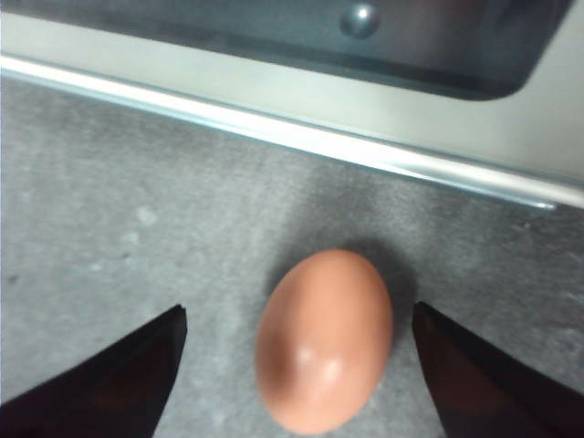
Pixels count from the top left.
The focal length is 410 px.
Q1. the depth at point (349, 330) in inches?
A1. 5.0 in

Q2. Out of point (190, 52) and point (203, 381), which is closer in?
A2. Point (190, 52)

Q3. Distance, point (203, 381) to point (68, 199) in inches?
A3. 4.2 in

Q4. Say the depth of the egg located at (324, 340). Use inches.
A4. 4.9 in

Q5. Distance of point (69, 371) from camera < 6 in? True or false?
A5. True

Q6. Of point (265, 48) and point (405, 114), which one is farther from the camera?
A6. Point (265, 48)

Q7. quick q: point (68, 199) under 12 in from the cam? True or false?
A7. True

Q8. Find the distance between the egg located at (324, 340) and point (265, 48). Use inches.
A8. 4.8 in

